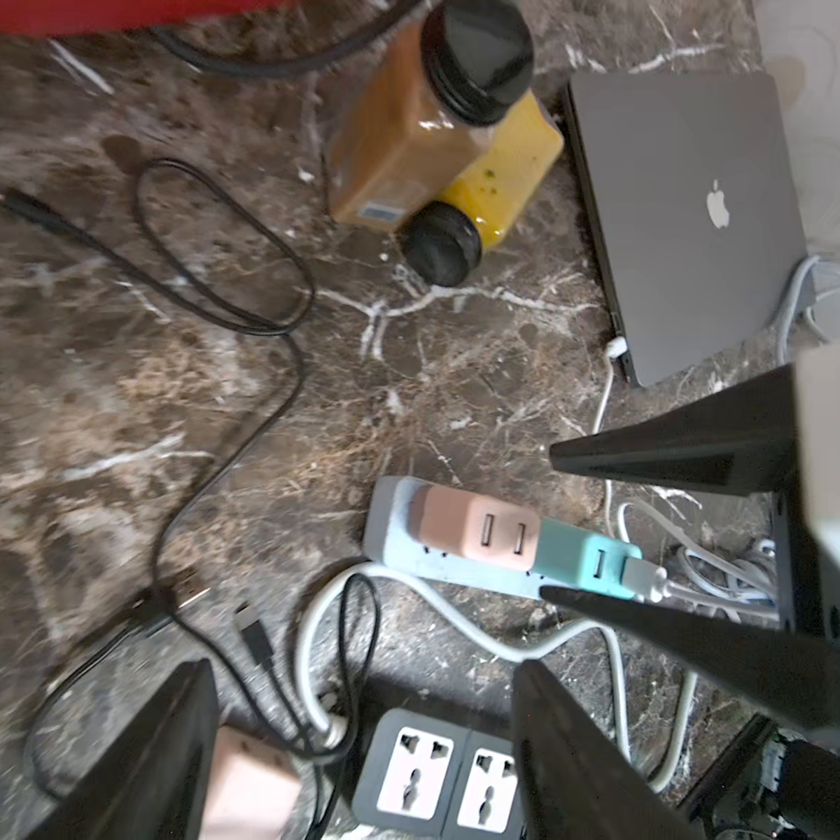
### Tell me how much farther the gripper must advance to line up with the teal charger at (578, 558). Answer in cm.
10.4cm.

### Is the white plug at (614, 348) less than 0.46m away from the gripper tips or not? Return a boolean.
True

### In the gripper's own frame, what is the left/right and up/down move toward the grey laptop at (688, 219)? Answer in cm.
Right by 26.7cm / up by 5.2cm.

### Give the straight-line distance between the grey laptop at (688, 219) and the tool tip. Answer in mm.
439mm.

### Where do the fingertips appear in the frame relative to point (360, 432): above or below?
Below.

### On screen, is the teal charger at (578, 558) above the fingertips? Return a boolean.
True.

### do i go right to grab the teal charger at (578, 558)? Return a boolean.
True

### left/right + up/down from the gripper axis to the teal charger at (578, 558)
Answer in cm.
Right by 10.2cm / down by 6.3cm.

